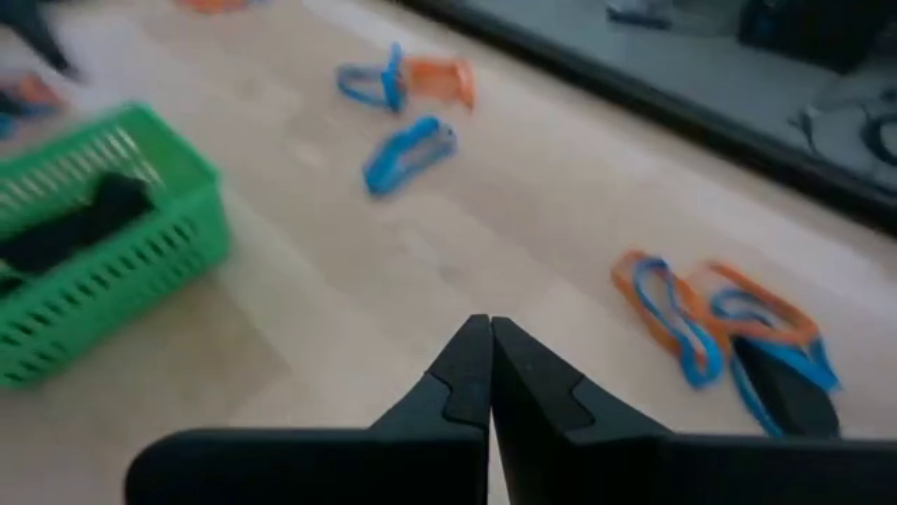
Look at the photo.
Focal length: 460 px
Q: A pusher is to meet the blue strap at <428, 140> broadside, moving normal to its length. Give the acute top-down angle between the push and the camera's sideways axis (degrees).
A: 48
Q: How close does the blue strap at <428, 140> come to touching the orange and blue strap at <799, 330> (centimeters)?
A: 17.7
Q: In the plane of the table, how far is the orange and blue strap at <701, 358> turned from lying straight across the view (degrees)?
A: 76
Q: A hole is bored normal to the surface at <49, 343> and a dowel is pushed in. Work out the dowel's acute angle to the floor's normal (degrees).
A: 80
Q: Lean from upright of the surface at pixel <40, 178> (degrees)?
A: 10
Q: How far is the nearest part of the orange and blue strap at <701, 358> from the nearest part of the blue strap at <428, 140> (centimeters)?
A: 14.8
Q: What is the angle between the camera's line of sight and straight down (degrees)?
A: 38
